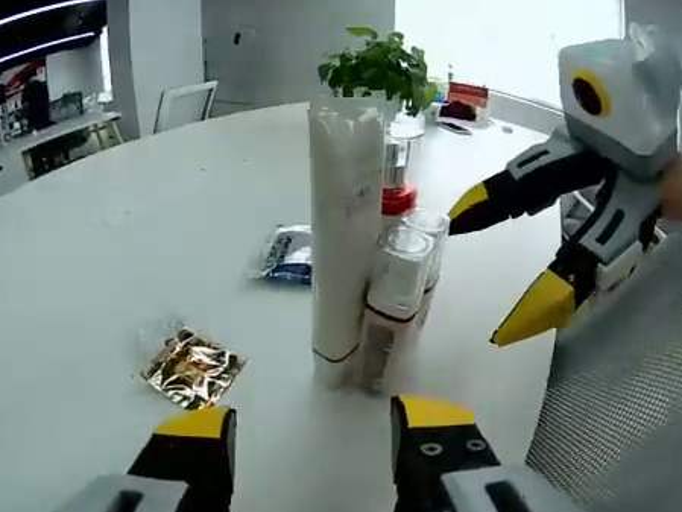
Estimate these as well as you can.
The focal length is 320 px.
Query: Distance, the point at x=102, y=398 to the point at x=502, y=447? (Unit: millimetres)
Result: They're about 299 mm apart.
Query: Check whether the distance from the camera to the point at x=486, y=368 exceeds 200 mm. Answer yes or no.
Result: yes
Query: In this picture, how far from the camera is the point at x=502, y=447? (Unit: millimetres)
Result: Close to 177 mm.
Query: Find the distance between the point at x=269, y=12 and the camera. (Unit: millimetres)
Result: 2355 mm, roughly.
